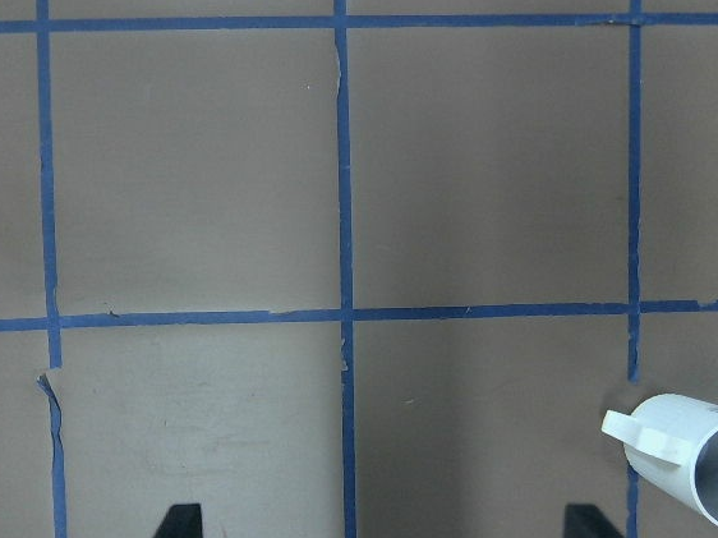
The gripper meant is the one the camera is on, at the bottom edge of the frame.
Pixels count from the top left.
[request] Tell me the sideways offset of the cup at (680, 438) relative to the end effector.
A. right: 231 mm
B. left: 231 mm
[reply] A
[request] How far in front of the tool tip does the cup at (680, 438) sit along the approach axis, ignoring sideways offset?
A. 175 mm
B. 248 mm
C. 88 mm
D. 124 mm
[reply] B
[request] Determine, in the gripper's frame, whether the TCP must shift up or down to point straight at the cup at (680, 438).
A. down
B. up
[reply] A
